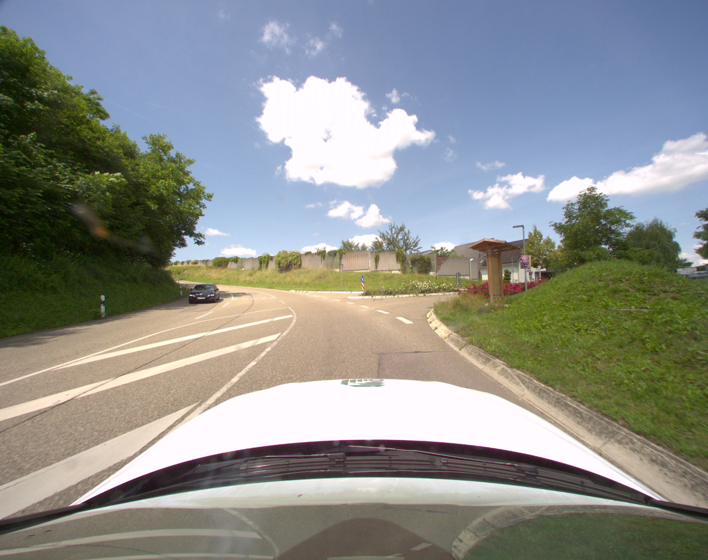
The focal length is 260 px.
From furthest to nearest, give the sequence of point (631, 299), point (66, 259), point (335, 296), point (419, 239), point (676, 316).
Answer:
1. point (419, 239)
2. point (335, 296)
3. point (66, 259)
4. point (631, 299)
5. point (676, 316)

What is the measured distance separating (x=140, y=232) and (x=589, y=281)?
25.6 metres

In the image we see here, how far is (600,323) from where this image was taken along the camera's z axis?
15.4 feet

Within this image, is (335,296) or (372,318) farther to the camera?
(335,296)

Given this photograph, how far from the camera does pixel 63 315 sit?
11.2m

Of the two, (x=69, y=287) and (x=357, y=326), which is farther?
(x=69, y=287)

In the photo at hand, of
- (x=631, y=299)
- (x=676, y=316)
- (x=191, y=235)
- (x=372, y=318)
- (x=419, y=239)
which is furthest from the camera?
(x=419, y=239)

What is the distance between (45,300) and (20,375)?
375 inches

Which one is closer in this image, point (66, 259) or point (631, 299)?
point (631, 299)

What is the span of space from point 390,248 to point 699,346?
40.4 m

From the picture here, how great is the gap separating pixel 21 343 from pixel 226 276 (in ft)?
230

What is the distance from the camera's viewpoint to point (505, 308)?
362 inches

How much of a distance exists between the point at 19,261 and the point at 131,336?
283 inches

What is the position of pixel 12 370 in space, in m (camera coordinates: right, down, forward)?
(-6.64, 1.74, 5.08)

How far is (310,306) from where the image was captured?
1626 centimetres

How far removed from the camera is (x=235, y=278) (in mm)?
67054

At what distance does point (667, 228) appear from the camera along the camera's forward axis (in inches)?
2294

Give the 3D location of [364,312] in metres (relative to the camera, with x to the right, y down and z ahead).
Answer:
(0.25, 1.55, 12.15)

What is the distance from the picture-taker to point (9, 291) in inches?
400

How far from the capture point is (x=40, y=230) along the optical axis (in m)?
11.6

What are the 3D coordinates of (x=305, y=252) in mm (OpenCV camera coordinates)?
(-10332, -4930, 51181)

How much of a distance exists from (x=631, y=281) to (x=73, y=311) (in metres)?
20.1

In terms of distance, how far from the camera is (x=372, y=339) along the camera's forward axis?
671 centimetres
